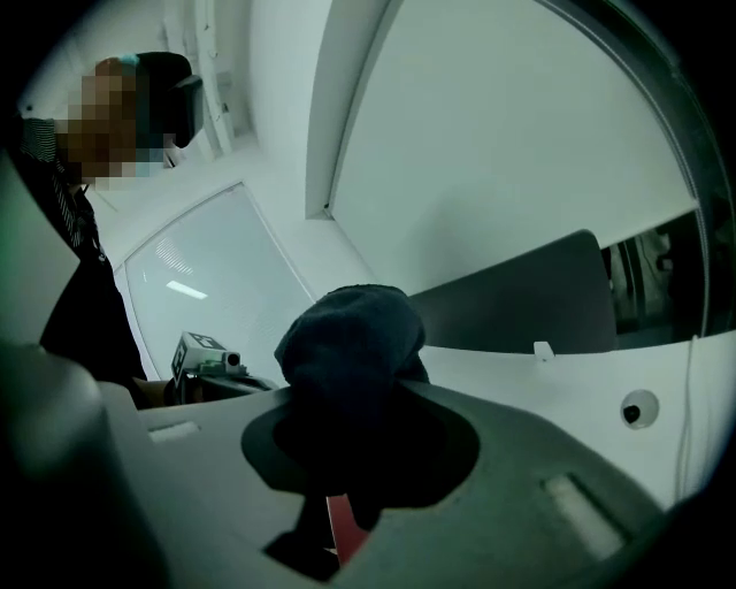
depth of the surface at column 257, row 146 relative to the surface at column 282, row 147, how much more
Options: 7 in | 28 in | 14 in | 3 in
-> 14 in
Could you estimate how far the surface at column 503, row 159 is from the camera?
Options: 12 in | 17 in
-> 12 in
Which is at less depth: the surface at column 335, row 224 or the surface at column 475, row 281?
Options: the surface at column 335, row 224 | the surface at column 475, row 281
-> the surface at column 475, row 281
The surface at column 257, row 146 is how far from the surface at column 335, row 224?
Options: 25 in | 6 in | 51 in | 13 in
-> 51 in
